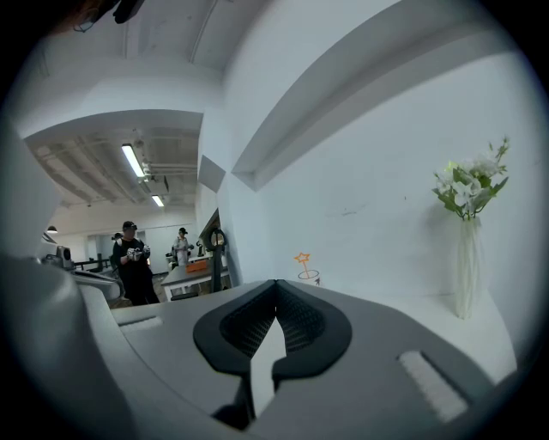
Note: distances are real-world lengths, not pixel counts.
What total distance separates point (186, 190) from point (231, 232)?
14.996ft

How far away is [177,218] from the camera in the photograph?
15.989ft

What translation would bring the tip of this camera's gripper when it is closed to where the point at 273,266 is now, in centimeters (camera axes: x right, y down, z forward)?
(-1.0, 25.6, 69.2)

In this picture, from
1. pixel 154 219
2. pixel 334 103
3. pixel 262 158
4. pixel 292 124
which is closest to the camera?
pixel 334 103

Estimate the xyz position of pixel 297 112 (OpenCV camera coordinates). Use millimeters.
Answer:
(85, -423, 428)

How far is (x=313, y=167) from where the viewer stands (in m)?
0.49

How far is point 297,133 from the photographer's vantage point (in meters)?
0.53

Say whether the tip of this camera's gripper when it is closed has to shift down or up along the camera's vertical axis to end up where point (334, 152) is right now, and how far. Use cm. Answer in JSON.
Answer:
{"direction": "up", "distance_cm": 28.5}

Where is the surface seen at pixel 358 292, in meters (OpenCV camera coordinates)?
(0.291, 0.259, 0.371)

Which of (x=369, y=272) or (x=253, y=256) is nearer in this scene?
(x=369, y=272)

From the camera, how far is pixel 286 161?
1.984ft

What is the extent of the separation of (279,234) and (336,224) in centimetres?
34.7

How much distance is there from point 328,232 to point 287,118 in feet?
1.61

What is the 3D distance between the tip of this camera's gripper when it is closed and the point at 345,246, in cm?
39.8

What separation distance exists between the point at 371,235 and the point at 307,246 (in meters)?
0.27

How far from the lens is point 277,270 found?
2.506 feet

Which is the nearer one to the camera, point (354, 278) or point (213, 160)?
point (354, 278)

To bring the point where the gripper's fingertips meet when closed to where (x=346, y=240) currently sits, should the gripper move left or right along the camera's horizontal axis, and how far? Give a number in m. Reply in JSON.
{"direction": "right", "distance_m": 0.251}

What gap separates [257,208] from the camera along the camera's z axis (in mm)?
869

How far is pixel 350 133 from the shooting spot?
1.134ft

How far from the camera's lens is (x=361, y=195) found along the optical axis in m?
0.35

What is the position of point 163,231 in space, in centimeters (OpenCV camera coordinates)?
(-482.3, 56.5, 452.5)

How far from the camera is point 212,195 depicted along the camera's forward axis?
5.369ft

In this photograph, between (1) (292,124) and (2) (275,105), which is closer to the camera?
(2) (275,105)

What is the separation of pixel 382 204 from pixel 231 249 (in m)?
0.85

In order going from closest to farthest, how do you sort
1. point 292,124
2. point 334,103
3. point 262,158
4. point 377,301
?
point 377,301 < point 334,103 < point 292,124 < point 262,158

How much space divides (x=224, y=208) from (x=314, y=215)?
66.2 centimetres
